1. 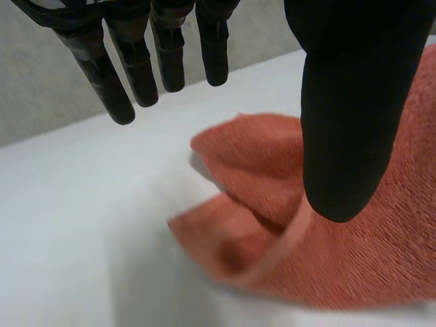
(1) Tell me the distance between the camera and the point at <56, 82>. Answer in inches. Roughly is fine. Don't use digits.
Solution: Twenty-four inches.
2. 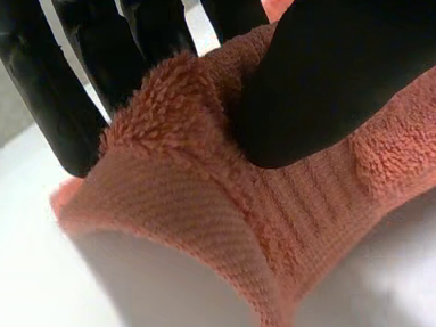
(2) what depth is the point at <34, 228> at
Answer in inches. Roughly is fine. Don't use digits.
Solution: Fifteen inches.
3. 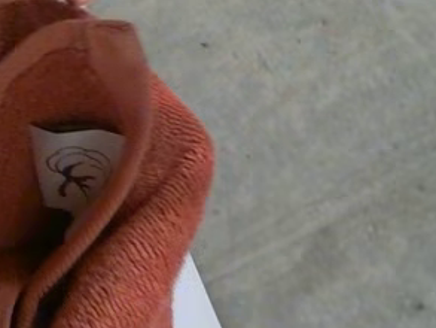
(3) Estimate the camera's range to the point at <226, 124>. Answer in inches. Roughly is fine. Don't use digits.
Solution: Twenty-two inches.
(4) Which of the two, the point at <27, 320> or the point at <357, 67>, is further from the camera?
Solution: The point at <357, 67>.
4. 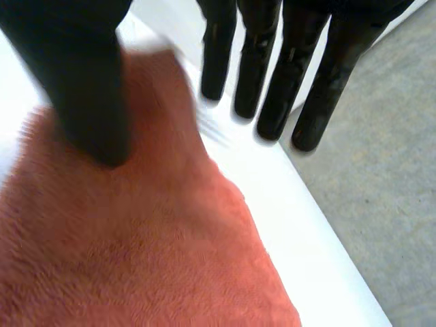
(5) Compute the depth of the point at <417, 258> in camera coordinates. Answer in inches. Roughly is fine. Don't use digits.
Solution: Twenty inches.
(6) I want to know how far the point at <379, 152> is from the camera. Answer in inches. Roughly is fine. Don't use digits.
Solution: Twenty-five inches.
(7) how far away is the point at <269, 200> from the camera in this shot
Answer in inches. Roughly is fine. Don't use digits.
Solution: Eighteen inches.
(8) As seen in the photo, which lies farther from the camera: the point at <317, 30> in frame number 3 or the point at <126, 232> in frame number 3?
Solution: The point at <317, 30> in frame number 3.
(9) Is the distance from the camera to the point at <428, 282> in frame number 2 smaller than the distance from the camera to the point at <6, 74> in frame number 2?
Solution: Yes.
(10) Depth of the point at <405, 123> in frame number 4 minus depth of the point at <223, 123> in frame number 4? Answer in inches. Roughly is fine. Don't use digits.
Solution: Three inches.
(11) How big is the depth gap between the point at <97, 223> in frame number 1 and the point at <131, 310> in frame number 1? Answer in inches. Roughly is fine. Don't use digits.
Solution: Three inches.
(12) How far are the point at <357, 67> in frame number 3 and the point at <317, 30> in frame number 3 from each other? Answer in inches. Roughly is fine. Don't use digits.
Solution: Two inches.
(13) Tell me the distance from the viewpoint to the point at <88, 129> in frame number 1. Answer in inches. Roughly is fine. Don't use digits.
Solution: Twenty-four inches.
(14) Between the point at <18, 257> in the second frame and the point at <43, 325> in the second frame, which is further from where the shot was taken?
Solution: The point at <18, 257> in the second frame.
